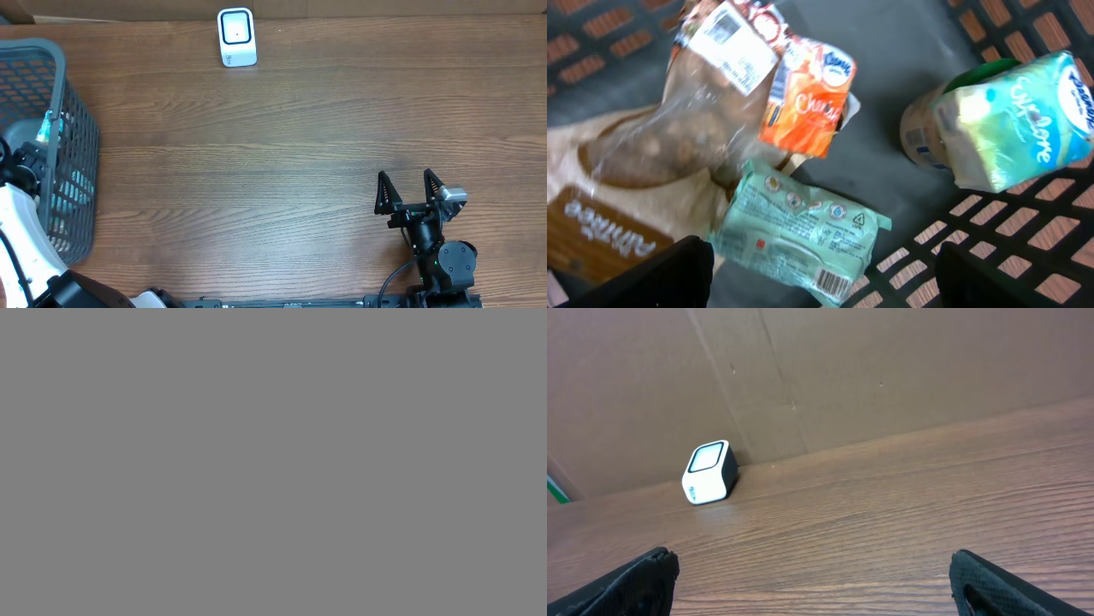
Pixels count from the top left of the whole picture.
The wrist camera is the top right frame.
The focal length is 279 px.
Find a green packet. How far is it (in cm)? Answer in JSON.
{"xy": [803, 227], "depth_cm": 19.7}
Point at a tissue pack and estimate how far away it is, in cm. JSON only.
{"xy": [1013, 120], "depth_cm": 13.0}
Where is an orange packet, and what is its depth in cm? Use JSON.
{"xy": [807, 102], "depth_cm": 17.7}
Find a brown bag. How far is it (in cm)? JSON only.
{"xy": [641, 162], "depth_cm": 17.5}
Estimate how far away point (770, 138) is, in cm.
17.7
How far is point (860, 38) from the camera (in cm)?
24.0
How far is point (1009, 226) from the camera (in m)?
0.17
